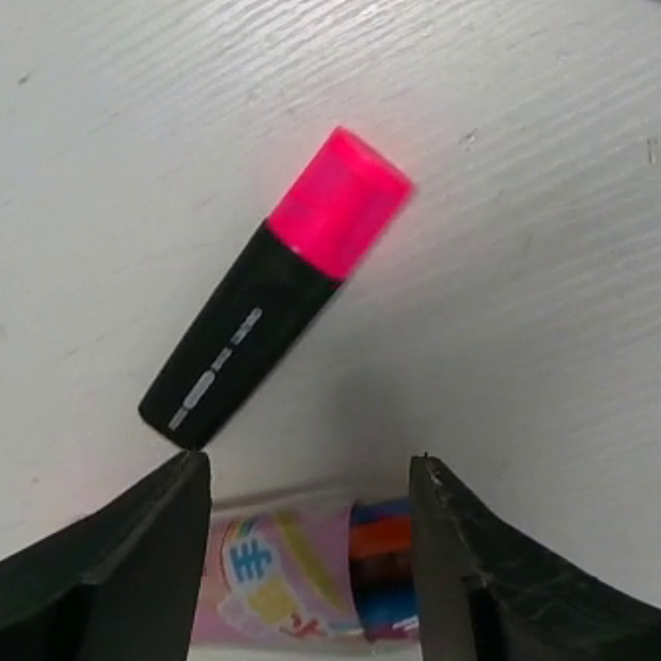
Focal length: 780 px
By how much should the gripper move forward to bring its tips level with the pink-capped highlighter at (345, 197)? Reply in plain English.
The approach-axis offset between the TCP and the pink-capped highlighter at (345, 197) is 3.3 inches.
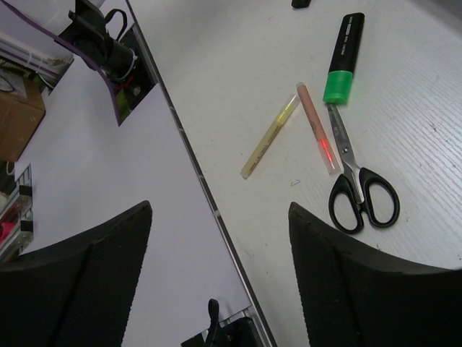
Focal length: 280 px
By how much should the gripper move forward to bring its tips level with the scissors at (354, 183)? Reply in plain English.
The approach-axis offset between the TCP and the scissors at (354, 183) is 3.7 inches.
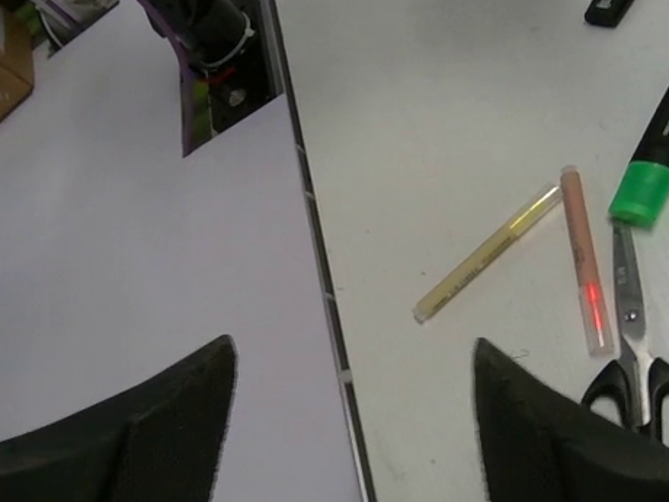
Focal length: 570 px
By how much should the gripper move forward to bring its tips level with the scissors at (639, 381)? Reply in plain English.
The approach-axis offset between the TCP and the scissors at (639, 381) is 2.6 inches.
